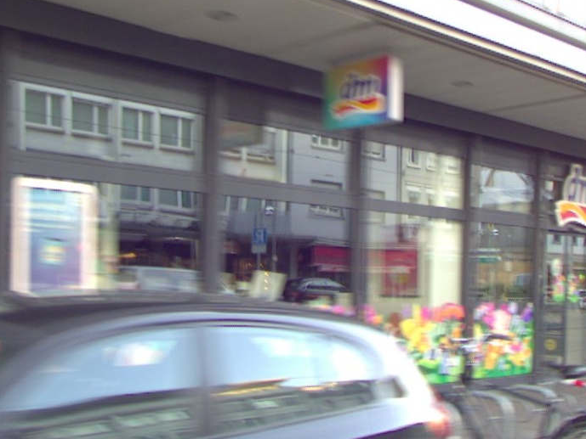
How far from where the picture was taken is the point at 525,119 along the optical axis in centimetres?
1146

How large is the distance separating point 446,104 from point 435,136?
14.8 inches

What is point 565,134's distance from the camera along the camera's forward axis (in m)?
12.2

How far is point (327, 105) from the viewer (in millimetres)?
8319

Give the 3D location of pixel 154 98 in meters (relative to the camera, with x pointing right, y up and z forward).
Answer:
(-1.22, 1.01, 7.37)

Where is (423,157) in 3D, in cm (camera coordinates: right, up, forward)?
(156, 72, 1066)

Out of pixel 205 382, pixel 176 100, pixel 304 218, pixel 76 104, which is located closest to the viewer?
pixel 205 382

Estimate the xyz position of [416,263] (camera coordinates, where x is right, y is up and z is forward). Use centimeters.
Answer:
(150, -54, 1064)

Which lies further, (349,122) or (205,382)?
(349,122)

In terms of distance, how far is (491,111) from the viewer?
424 inches

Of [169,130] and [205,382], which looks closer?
[205,382]

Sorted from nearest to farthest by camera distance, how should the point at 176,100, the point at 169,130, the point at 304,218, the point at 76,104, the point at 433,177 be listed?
the point at 176,100, the point at 76,104, the point at 169,130, the point at 433,177, the point at 304,218

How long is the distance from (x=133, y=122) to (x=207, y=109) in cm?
151

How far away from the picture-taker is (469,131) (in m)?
10.8

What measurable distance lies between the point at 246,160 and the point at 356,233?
5.03ft

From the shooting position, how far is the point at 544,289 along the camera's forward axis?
46.9 ft

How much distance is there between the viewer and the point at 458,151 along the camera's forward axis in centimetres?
1073

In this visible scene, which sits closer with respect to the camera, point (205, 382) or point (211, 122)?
point (205, 382)

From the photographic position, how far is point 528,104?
422 inches

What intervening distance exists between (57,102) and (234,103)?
1682mm

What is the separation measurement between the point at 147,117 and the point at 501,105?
457 cm

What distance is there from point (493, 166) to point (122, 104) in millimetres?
6351

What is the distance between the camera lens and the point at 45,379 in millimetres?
3440
